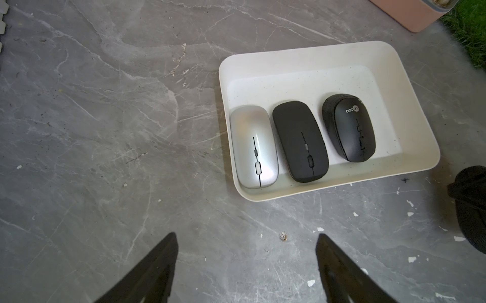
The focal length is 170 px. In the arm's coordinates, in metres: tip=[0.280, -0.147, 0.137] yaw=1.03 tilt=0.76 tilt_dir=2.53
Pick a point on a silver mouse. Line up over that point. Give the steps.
Silver mouse: at (252, 133)
Where the gripper would land: (236, 219)
Offset right in the picture: about 0.018 m
Offset up in the picture: about 0.103 m
Picture right, in the arm's axes = (cos(yaw), sin(yaw)) = (cos(1.03), sin(1.03)) = (0.515, 0.857)
Picture up, in the arm's axes = (-sin(yaw), cos(yaw)) = (-0.857, 0.515)
Move = offset right * picture right + offset up * picture up = 0.018 * (0.515, 0.857) + 0.103 * (-0.857, 0.515) = (-0.079, 0.068) m
New position = tip + move = (0.280, -0.147) + (-0.079, 0.068) = (0.201, -0.079) m
Distance to move = sqrt((-0.079)^2 + 0.068^2) = 0.104 m
Lined up already (within 0.02 m)? 0.104 >= 0.02, so no
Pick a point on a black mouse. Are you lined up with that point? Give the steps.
Black mouse: at (296, 124)
Where the gripper would land: (236, 219)
Offset right in the picture: about 0.080 m
Offset up in the picture: about 0.117 m
Picture right, in the arm's axes = (cos(yaw), sin(yaw)) = (cos(1.03), sin(1.03)) = (0.515, 0.857)
Picture up, in the arm's axes = (-sin(yaw), cos(yaw)) = (-0.857, 0.515)
Move = offset right * picture right + offset up * picture up = 0.080 * (0.515, 0.857) + 0.117 * (-0.857, 0.515) = (-0.059, 0.129) m
New position = tip + move = (0.280, -0.147) + (-0.059, 0.129) = (0.221, -0.018) m
Distance to move = sqrt((-0.059)^2 + 0.129^2) = 0.142 m
Lined up (within 0.02 m)? 0.142 >= 0.02, so no
